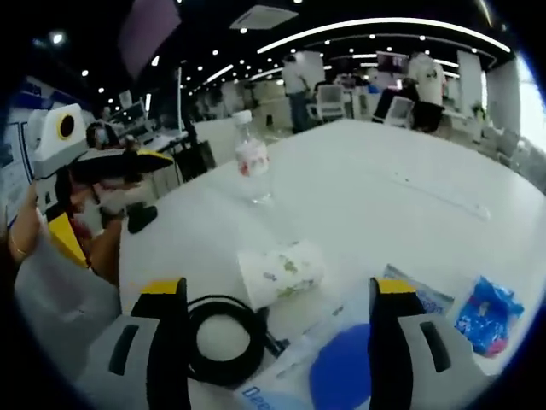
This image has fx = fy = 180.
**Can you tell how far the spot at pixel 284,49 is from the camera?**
3.715 meters

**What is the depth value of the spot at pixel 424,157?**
0.412 meters

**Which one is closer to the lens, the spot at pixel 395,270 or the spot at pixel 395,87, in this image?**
The spot at pixel 395,270

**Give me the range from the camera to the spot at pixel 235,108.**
4.461 meters

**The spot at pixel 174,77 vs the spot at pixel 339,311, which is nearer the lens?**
The spot at pixel 339,311

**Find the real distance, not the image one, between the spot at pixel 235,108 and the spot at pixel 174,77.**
4.619 meters

